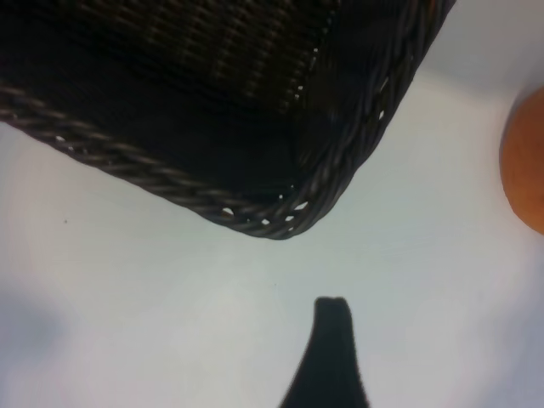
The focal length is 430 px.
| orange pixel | 525,166 |
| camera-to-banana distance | Banana not visible |
